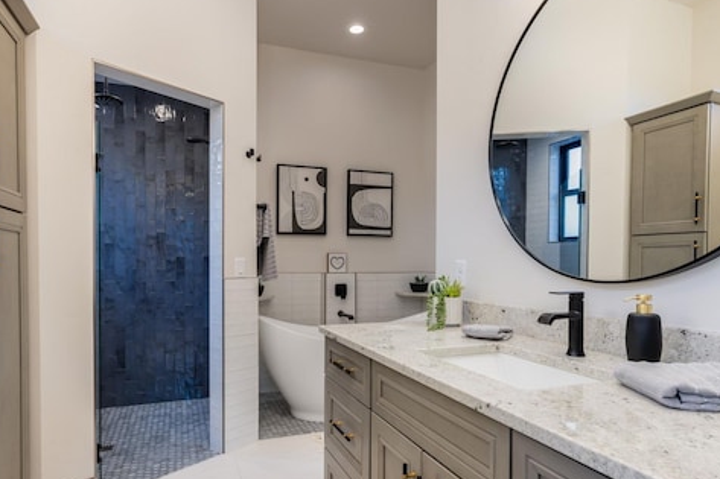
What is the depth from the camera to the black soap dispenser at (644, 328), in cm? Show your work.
Edge pixels: (644, 293), (644, 361)
Actual size across the view ≈ 16.9 cm
Size in pixels = 361 - 293 = 68 px
Focal length ≈ 450 px
Depth = focal length × actual size / size in pixels = 450 × 16.9 / 68 = 111.8 cm
